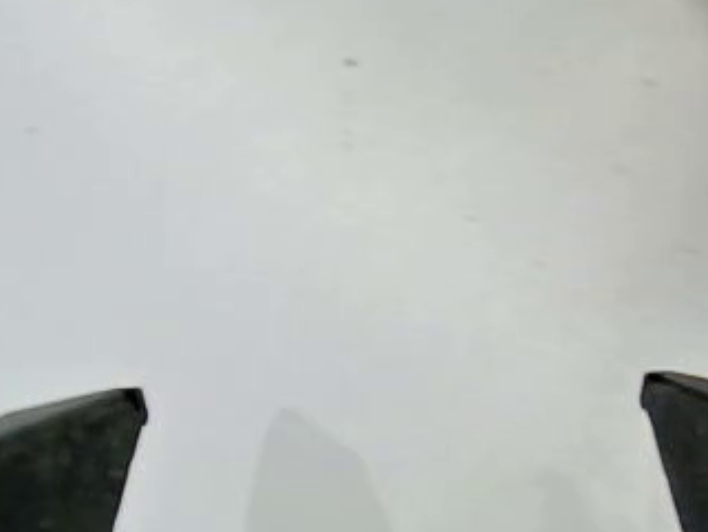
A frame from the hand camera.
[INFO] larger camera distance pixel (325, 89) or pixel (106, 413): Pixel (325, 89).
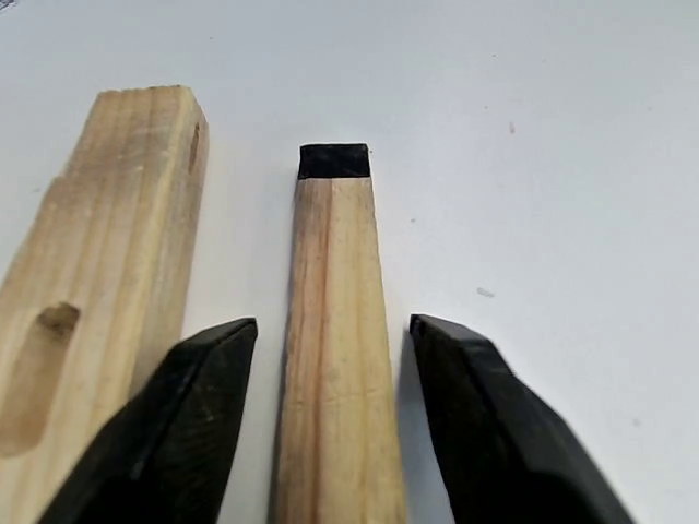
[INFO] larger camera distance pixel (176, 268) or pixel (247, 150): Pixel (247, 150).
